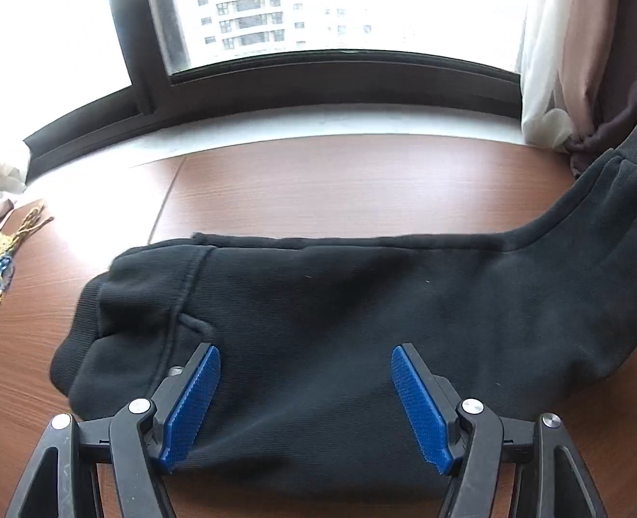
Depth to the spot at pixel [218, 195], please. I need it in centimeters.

32.0 cm

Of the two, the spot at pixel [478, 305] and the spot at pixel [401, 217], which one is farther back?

The spot at pixel [401, 217]

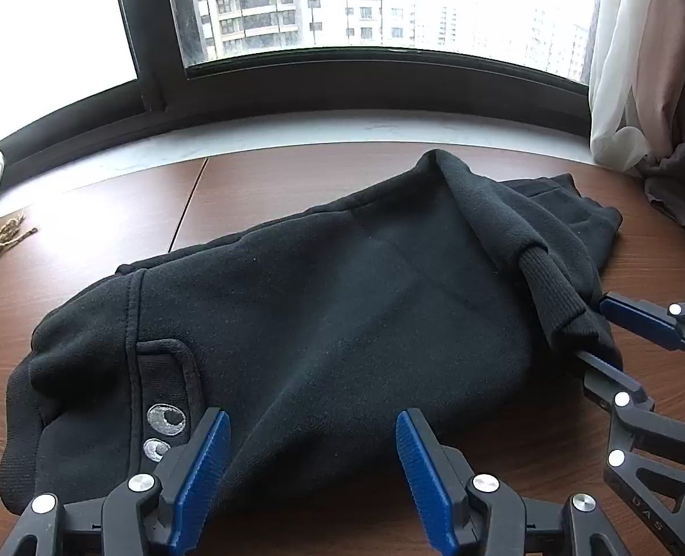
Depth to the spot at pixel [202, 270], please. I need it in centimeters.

18.4 cm

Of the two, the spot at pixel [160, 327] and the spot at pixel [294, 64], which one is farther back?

The spot at pixel [294, 64]

